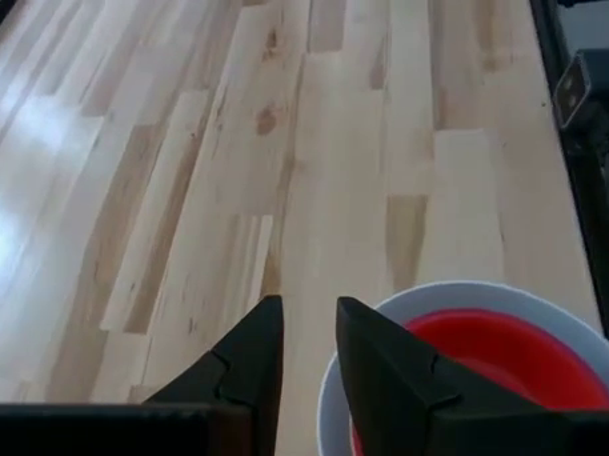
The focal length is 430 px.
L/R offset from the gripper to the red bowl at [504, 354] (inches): right 5
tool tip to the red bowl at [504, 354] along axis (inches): 4
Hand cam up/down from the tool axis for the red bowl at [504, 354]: down
